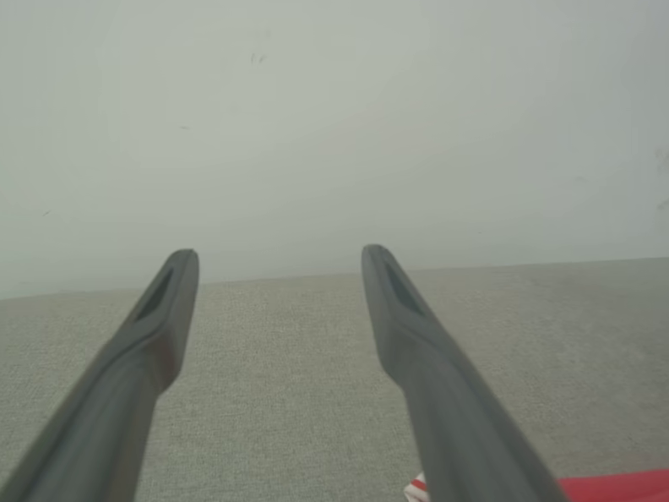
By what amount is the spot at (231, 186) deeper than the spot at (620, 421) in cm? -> It's 30.5 centimeters farther away.
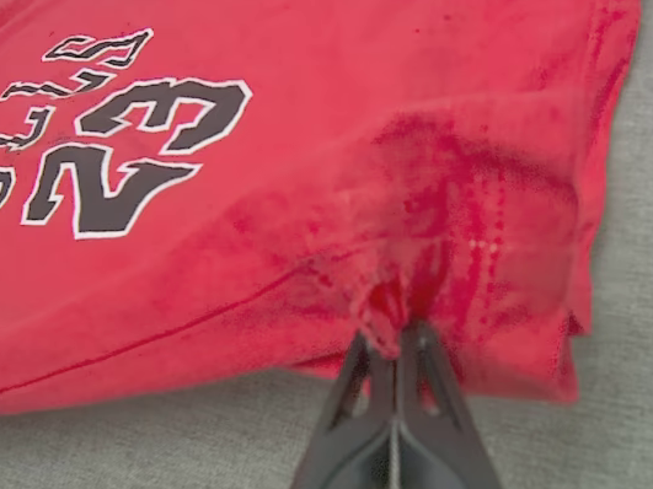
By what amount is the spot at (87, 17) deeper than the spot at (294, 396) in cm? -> It's 17.7 centimeters farther away.
